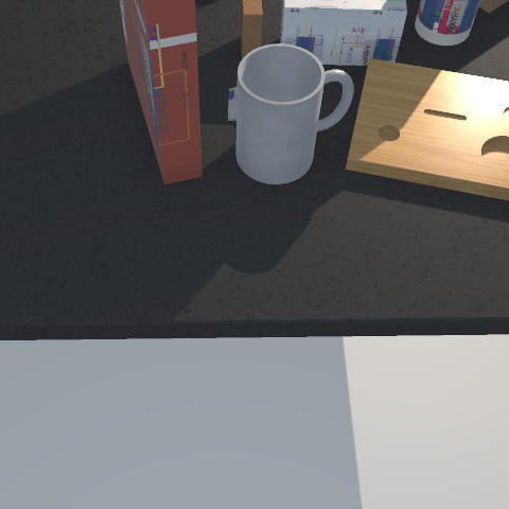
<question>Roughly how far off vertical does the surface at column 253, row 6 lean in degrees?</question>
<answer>~90 deg</answer>
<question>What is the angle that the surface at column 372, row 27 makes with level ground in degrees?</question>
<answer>~90 deg</answer>
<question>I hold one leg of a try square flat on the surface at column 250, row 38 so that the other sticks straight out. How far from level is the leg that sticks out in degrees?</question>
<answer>~0 deg</answer>
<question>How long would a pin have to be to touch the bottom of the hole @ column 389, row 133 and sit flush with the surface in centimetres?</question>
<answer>~0.6 cm</answer>
